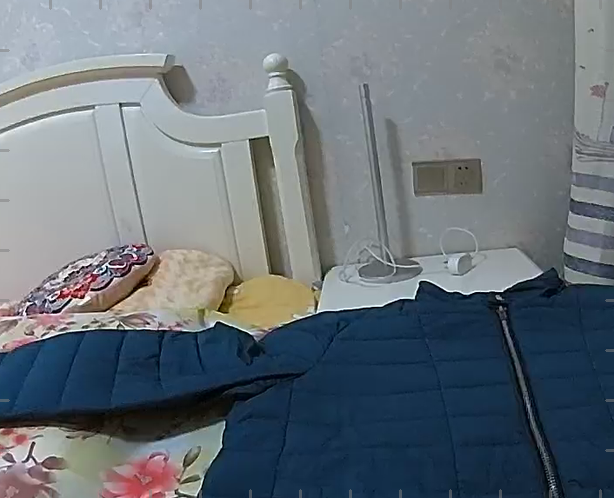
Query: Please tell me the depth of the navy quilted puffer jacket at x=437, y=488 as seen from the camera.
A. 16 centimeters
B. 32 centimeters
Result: B. 32 centimeters
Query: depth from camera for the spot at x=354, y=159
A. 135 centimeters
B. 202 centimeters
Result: A. 135 centimeters
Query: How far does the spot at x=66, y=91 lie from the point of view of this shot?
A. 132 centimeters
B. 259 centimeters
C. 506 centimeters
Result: A. 132 centimeters
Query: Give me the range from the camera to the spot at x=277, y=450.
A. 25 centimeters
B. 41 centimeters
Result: B. 41 centimeters
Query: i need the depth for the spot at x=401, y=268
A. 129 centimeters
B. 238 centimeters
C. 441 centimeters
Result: A. 129 centimeters
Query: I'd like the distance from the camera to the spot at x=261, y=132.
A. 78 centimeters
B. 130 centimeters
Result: B. 130 centimeters
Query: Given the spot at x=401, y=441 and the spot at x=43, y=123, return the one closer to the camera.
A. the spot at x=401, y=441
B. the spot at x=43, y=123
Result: A. the spot at x=401, y=441
